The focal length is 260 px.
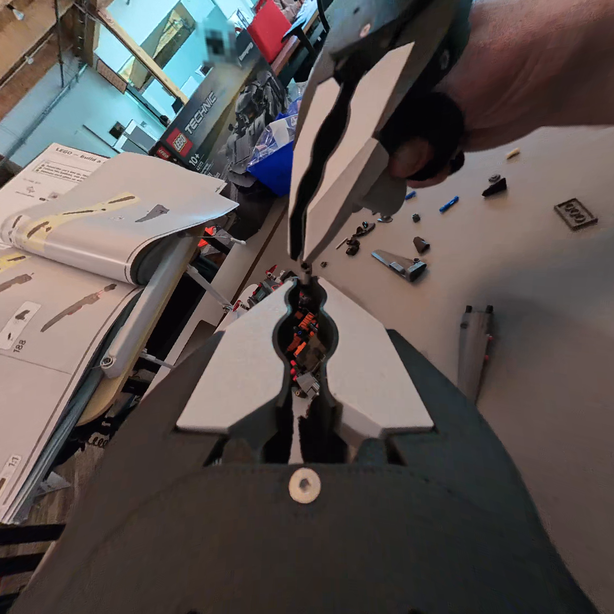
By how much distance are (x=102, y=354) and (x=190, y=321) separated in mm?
357

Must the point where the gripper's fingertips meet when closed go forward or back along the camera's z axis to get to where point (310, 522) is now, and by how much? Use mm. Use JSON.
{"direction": "back", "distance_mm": 107}

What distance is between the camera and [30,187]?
0.396 metres

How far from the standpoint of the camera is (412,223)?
0.343m

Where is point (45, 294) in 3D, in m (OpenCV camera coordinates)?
(-0.303, -0.015, 0.298)

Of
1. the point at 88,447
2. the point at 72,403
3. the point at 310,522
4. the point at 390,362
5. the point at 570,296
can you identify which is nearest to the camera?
the point at 310,522

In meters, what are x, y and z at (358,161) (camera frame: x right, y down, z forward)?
(0.024, -0.067, 0.118)

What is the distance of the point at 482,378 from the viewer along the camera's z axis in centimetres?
21.5

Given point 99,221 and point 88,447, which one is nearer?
point 99,221

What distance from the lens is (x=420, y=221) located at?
337 millimetres

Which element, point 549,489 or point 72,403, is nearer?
point 549,489

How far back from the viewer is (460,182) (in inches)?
12.81

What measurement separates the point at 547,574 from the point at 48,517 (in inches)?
148.94

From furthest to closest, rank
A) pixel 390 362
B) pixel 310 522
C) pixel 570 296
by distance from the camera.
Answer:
pixel 570 296
pixel 390 362
pixel 310 522

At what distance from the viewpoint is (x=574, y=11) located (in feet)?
0.412

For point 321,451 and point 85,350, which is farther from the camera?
point 85,350

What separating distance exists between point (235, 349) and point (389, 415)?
0.168ft

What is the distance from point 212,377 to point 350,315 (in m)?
0.055

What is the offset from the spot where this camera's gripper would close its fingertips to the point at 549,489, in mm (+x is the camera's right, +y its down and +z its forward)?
(155, 132, 13)

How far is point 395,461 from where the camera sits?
5.9cm

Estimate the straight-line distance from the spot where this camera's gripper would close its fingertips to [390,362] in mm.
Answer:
82

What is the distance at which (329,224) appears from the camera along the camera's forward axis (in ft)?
0.432

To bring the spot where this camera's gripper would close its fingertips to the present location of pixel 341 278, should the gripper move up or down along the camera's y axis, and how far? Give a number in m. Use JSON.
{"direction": "up", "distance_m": 0.026}

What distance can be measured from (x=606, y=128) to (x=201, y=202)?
0.485 m

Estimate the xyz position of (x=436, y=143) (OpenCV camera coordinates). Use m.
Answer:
(0.064, -0.080, 0.126)

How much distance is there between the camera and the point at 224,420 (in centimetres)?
6.5

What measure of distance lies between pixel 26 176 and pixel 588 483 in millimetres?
731
